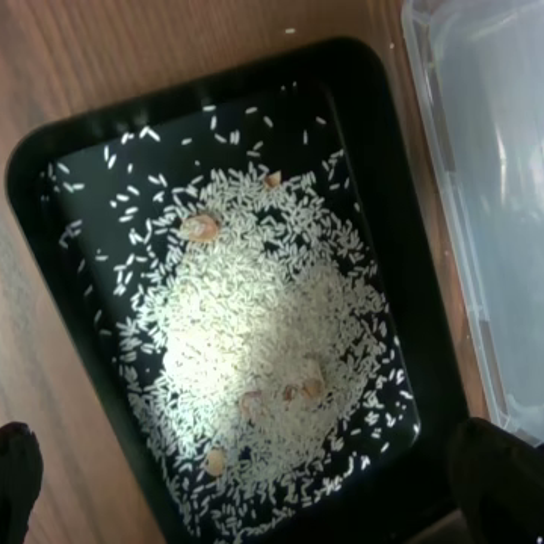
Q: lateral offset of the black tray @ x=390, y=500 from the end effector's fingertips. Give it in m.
0.098m right

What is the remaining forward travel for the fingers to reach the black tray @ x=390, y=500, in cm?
Approximately 15.3cm

